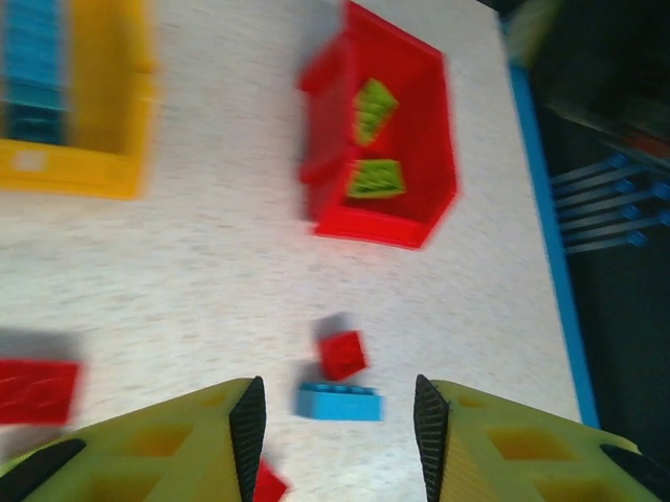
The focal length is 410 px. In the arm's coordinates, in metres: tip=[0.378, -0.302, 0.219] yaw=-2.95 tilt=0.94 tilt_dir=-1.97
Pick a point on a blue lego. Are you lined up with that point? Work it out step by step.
Blue lego: at (339, 402)
Spot straight below the gripper: (143, 373)
Error right in the picture ≈ 0.129 m
Error up in the picture ≈ -0.020 m
Picture right, in the arm's axes = (cos(yaw), sin(yaw)) = (cos(-2.95), sin(-2.95)) = (-0.982, -0.190)
Picture up, in the arm's axes = (-sin(yaw), cos(yaw)) = (0.190, -0.982)
Move = error right × picture right + error up × picture up = 0.129 × (-0.982, -0.190) + (-0.020) × (0.190, -0.982) = (-0.130, -0.005) m
Goal = tip + move = (0.378, -0.302) + (-0.130, -0.005) = (0.248, -0.307) m
Length of the move = √((-0.130)² + (-0.005)²) = 0.130 m
Lined up (within 0.02 m)? 0.130 ≥ 0.02, so no
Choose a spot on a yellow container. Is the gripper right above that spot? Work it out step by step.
Yellow container: at (73, 173)
Spot straight below the gripper: (143, 373)
Error right in the picture ≈ -0.057 m
Error up in the picture ≈ 0.107 m
Picture right, in the arm's axes = (cos(yaw), sin(yaw)) = (cos(-2.95), sin(-2.95)) = (-0.982, -0.190)
Picture up, in the arm's axes = (-sin(yaw), cos(yaw)) = (0.190, -0.982)
Move = error right × picture right + error up × picture up = -0.057 × (-0.982, -0.190) + 0.107 × (0.190, -0.982) = (0.076, -0.094) m
Goal = tip + move = (0.378, -0.302) + (0.076, -0.094) = (0.454, -0.396) m
Length of the move = √(0.076² + (-0.094)²) = 0.121 m
Lined up (within 0.02 m)? 0.121 ≥ 0.02, so no
